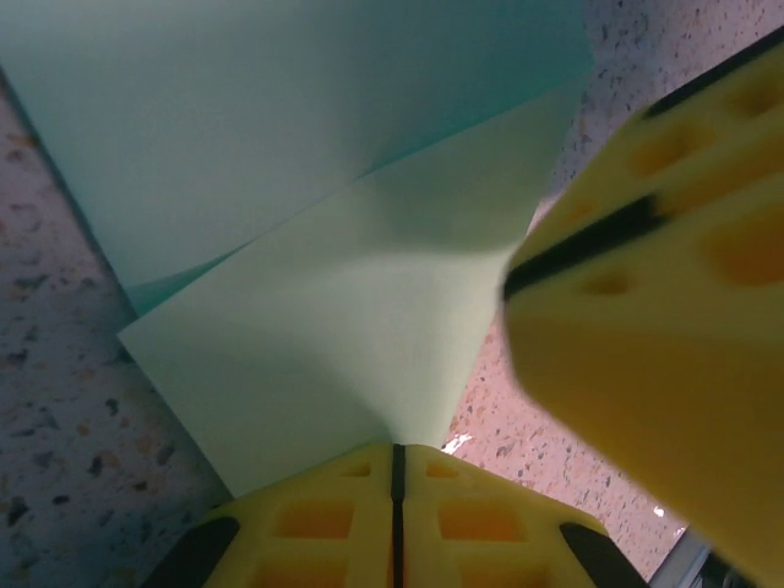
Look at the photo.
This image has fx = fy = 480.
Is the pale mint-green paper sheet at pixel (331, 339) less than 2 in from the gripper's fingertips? Yep
